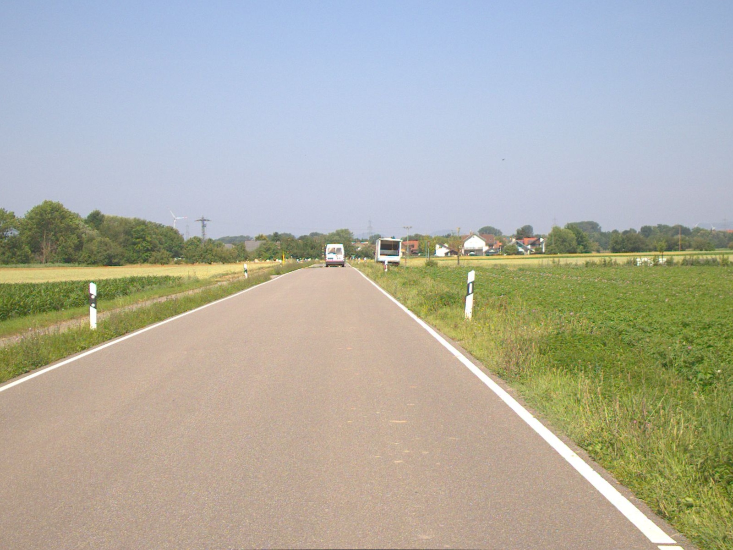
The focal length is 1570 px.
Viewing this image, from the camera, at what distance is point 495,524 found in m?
8.68

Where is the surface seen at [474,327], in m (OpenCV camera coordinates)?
(1.89, 0.92, 27.41)

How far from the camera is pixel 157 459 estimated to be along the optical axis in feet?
36.7

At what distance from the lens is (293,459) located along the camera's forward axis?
1110cm

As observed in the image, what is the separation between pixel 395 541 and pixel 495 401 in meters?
7.17

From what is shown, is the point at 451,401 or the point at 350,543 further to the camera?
the point at 451,401

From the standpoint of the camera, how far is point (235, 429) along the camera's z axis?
12849mm

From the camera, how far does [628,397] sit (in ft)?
44.6

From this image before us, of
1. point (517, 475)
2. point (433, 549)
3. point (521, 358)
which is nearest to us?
point (433, 549)

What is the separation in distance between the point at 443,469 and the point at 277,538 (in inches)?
104

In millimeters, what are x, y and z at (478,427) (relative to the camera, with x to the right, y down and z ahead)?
(928, 1260, 13023)

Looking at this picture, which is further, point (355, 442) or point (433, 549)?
point (355, 442)

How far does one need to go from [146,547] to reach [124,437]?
4.88 meters

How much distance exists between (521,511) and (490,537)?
91cm

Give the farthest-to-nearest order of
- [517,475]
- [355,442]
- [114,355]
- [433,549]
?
[114,355]
[355,442]
[517,475]
[433,549]

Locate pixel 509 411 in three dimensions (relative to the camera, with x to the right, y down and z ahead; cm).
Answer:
(131, 124, 1435)

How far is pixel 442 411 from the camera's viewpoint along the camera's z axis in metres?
14.3

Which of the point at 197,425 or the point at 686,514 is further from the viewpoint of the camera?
the point at 197,425

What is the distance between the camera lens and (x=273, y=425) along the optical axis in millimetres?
13166

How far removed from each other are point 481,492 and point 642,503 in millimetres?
978

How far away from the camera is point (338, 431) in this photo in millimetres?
12835

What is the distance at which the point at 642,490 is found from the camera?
9927 mm

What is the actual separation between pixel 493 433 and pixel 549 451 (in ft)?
3.78
